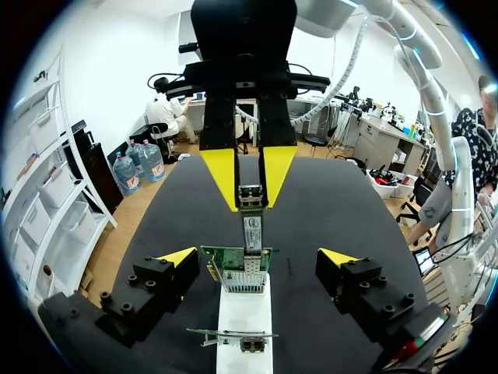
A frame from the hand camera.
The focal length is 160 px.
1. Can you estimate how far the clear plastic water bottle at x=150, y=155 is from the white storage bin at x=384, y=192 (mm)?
2631
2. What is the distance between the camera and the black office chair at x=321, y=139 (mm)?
1828
